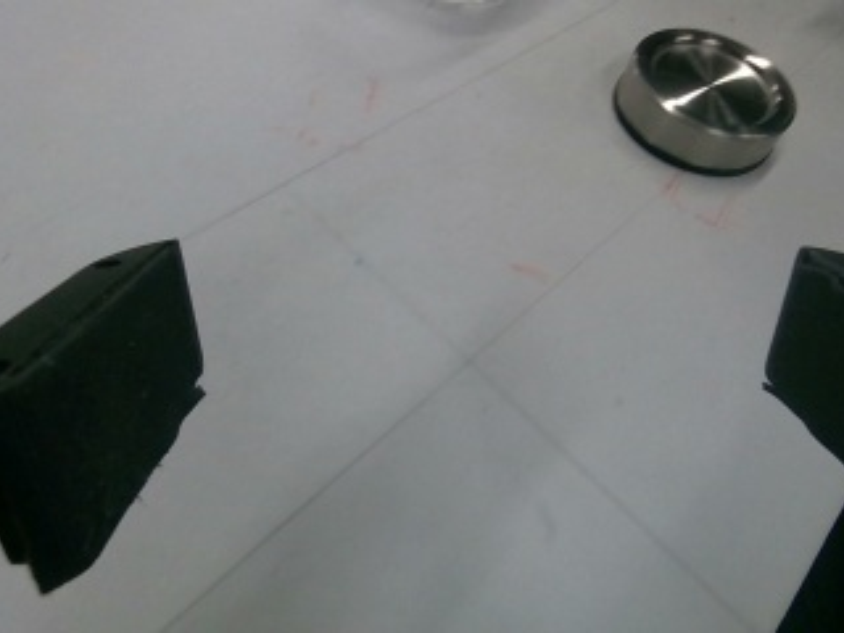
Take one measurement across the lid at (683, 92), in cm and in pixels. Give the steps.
Physical span ≈ 6.6 cm
Opposite edges: (629, 65), (777, 139)
Apparent span = √((777 - 629)² + (139 - 65)²) = 165 px
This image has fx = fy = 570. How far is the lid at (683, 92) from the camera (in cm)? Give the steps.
Distance from the camera = focal length × physical span / apparent span = 570 × 6.6 / 165 = 22.8 cm
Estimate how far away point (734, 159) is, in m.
0.23
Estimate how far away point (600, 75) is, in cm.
26.2
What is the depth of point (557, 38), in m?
0.27
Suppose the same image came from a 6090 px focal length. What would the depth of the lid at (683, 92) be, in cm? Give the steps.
Distance from the camera = focal length × physical span / apparent span = 6090 × 6.6 / 165 = 243.6 cm
